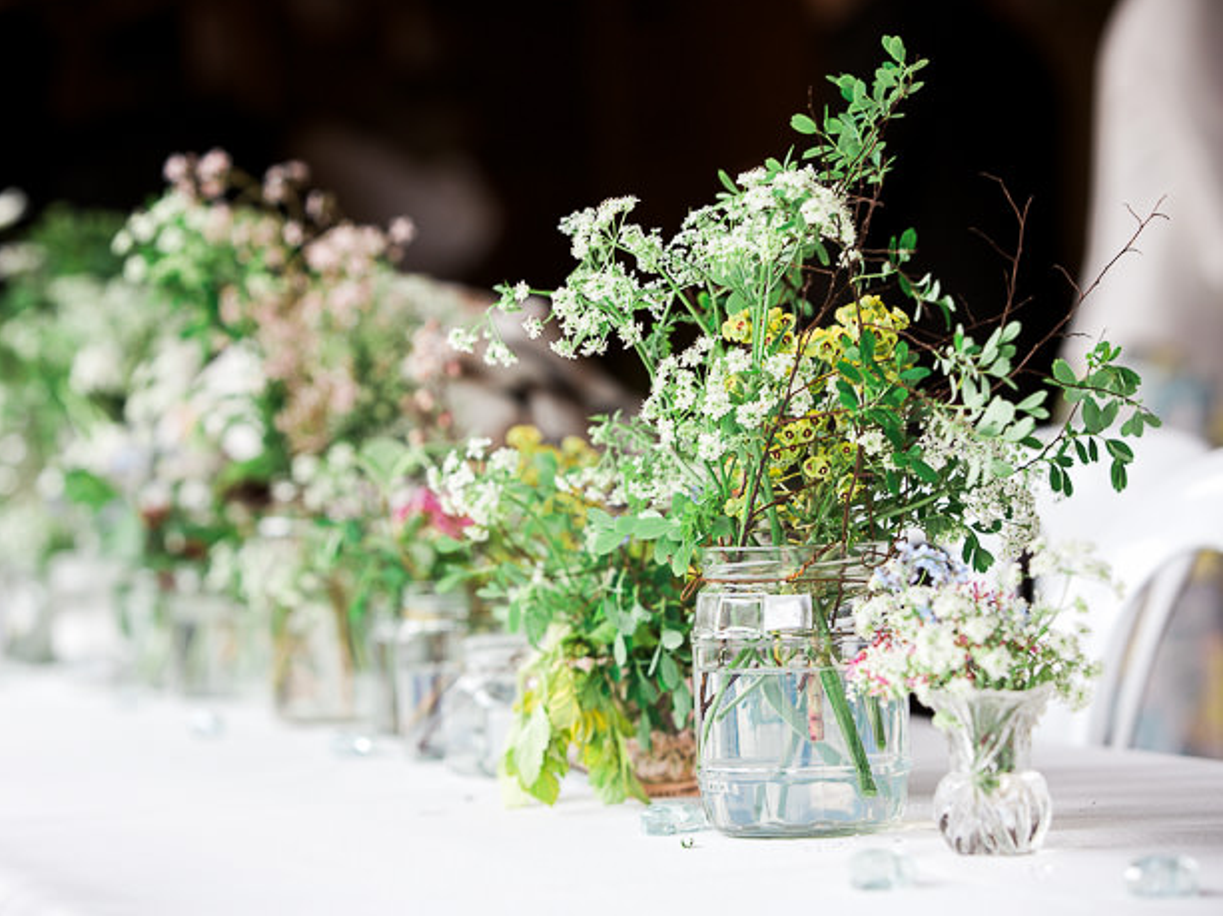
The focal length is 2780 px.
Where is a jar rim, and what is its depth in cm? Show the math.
Position in the image: (789, 561)
Edge pixels: (701, 565), (886, 553)
Span in the image = √((886 − 701)² + (565 − 553)²) = 185 px
Actual span ≈ 8.7 cm
Depth = focal length × actual span / span in the image = 2780 × 8.7 / 185 = 130.7 cm
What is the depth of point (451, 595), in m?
1.72
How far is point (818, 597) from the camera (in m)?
1.30
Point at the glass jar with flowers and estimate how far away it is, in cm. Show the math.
Position in the image: (805, 446)
Edge pixels: (799, 116), (816, 829)
Span in the image = √((816 − 799)² + (829 − 116)²) = 713 px
Actual span ≈ 33.7 cm
Depth = focal length × actual span / span in the image = 2780 × 33.7 / 713 = 131.4 cm
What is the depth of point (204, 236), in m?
1.99
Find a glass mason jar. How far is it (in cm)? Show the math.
Position in the image: (791, 699)
Edge pixels: (757, 547), (818, 835)
Span in the image = √((818 − 757)² + (835 − 547)²) = 294 px
Actual span ≈ 13.8 cm
Depth = focal length × actual span / span in the image = 2780 × 13.8 / 294 = 130.5 cm
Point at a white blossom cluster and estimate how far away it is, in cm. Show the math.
Position in the image: (966, 629)
Edge pixels: (854, 617), (1082, 643)
Span in the image = √((1082 − 854)² + (643 − 617)²) = 229 px
Actual span ≈ 10.2 cm
Depth = focal length × actual span / span in the image = 2780 × 10.2 / 229 = 123.8 cm
